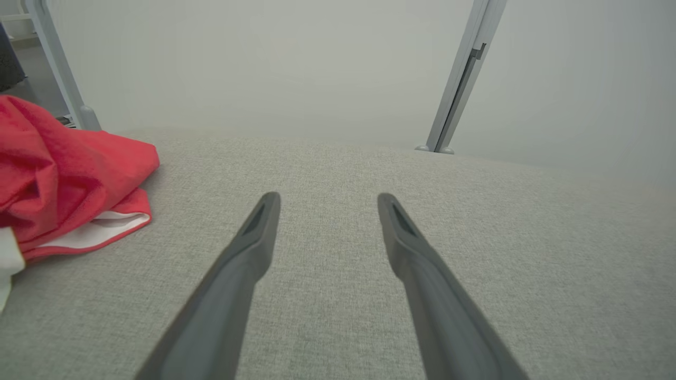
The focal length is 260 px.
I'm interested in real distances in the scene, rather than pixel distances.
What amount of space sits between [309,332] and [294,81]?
1.934 ft

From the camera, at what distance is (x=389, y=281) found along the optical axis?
201 mm

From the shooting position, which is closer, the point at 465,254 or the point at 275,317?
the point at 275,317

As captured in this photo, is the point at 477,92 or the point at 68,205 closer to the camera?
the point at 68,205

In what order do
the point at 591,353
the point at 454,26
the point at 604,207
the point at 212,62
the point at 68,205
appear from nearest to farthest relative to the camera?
the point at 591,353, the point at 68,205, the point at 604,207, the point at 454,26, the point at 212,62

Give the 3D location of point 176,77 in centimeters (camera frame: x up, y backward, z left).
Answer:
(27.0, -65.1, 40.9)

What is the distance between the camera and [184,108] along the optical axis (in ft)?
2.291

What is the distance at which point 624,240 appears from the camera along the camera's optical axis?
0.264 metres

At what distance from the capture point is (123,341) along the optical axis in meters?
0.153

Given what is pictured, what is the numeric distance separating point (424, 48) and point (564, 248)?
49.6cm

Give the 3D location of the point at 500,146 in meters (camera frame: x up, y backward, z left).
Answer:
(0.099, -0.708, -0.452)

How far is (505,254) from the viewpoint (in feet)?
0.766

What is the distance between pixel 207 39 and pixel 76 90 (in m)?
0.447

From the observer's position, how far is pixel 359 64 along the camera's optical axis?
60.3 cm

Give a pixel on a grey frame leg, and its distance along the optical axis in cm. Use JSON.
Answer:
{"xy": [58, 68], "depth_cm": 65.5}

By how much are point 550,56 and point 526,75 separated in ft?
0.192

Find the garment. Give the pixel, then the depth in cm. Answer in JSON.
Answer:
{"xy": [63, 179], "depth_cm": 18.3}

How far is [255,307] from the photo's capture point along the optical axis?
17.7cm

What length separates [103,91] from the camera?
0.691 metres
